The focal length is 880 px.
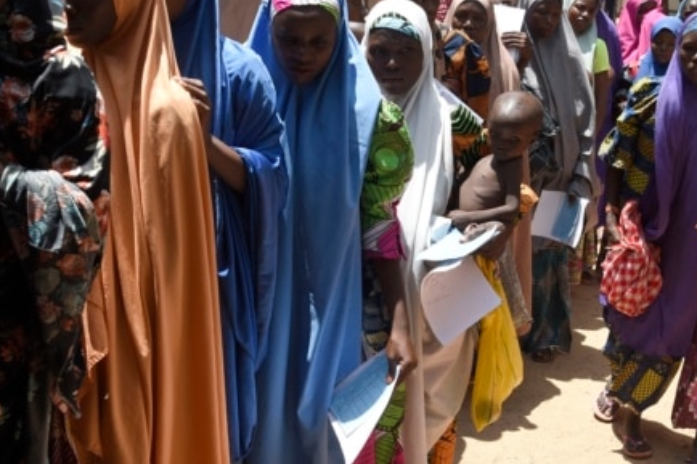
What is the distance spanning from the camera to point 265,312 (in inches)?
86.5

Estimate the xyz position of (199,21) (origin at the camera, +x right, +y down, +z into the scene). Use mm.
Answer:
(-354, -501, 2068)

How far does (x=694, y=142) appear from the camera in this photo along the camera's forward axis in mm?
3562

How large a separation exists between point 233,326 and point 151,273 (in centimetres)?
37

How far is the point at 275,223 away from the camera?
7.04 ft

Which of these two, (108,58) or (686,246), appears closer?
(108,58)

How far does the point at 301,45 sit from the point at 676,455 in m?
2.91

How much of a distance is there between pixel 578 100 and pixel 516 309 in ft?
6.26

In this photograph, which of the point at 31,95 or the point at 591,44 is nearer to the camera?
the point at 31,95

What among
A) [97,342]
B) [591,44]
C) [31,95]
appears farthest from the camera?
[591,44]

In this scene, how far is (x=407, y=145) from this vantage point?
2.43 meters

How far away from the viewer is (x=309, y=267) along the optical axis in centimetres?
233

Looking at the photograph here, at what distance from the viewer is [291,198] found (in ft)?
7.54

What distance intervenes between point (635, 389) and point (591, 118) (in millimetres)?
1630

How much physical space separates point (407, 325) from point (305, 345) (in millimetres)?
359

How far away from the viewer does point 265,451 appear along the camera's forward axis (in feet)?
7.54

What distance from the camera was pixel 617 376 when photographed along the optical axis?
410 centimetres

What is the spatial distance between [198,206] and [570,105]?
3438mm

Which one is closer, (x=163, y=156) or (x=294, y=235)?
(x=163, y=156)

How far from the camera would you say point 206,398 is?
1.98 meters

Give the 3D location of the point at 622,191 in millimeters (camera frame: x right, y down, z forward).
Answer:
(1203, -177, 3870)

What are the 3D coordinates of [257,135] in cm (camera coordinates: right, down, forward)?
(-22, -23, 213)

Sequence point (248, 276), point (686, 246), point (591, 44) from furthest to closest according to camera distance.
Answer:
point (591, 44)
point (686, 246)
point (248, 276)
